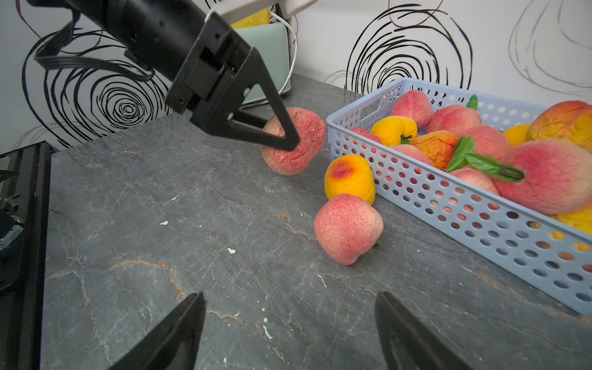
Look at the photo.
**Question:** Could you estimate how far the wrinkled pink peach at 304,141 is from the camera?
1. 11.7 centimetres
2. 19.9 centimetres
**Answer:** 2. 19.9 centimetres

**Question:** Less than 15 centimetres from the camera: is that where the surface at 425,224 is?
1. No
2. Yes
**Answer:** 1. No

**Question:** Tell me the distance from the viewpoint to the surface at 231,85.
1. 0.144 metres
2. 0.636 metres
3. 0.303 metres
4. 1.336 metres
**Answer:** 1. 0.144 metres

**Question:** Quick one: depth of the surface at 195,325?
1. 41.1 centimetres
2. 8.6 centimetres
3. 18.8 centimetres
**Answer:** 2. 8.6 centimetres

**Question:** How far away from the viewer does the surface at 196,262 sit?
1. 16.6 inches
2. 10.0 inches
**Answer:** 2. 10.0 inches

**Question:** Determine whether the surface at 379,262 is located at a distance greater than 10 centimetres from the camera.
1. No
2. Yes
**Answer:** 2. Yes

